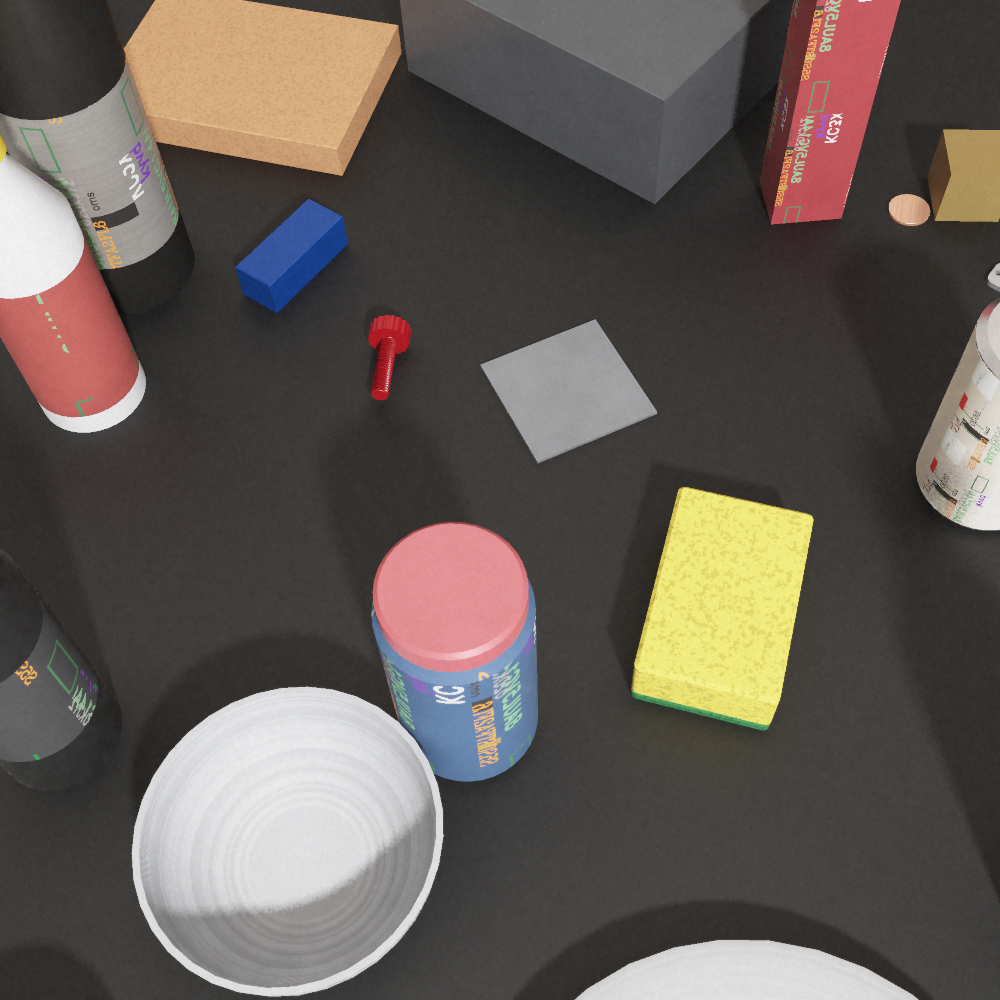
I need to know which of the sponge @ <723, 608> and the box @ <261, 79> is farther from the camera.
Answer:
the box
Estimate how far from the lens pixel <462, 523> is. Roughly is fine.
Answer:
about 520mm
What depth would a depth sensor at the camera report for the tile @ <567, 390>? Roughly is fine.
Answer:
about 722mm
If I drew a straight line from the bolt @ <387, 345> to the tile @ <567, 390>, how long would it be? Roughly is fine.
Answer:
about 106mm
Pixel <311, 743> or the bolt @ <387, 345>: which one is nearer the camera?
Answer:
pixel <311, 743>
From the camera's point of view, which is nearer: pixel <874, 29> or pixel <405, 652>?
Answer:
pixel <405, 652>
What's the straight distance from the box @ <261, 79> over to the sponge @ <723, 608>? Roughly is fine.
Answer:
about 478mm
